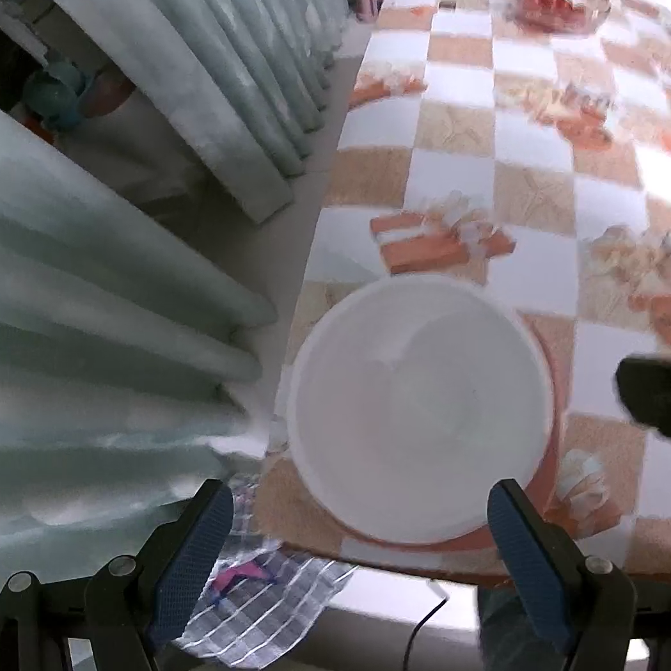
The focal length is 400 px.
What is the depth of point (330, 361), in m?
0.209
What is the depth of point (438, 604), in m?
0.714
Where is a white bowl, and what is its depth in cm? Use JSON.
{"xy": [420, 397], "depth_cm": 23.2}
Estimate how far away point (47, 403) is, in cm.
36.5
